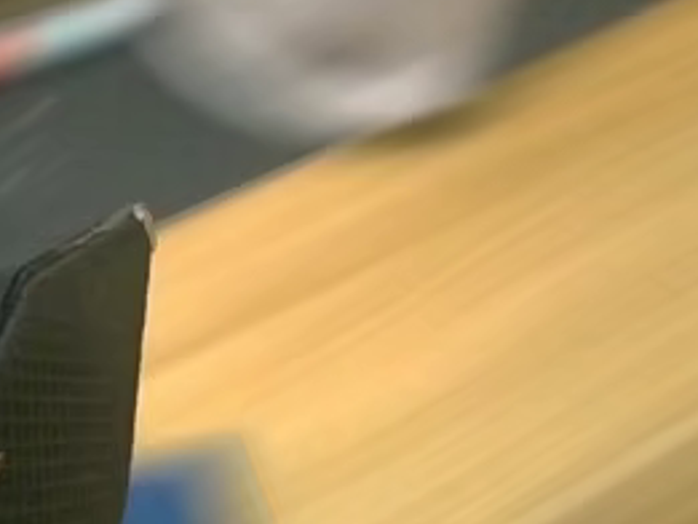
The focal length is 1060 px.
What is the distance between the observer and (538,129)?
28.5 centimetres

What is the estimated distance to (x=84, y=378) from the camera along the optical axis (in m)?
0.091

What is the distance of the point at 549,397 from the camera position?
0.251m

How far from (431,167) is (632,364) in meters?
0.074

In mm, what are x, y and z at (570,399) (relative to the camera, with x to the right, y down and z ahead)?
(53, 32, 251)

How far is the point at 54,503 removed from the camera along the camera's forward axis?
8.2 centimetres

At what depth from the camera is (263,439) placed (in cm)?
24.9

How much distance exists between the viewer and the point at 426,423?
0.249 metres

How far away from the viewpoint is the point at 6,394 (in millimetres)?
75

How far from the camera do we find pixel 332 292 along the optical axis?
10.53 inches

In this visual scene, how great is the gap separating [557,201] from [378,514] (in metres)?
0.093

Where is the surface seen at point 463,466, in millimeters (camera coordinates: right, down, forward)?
(27, 45, 244)

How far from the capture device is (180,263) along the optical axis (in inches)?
10.69

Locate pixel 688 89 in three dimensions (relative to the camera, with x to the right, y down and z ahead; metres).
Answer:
(0.097, -0.049, 0.291)
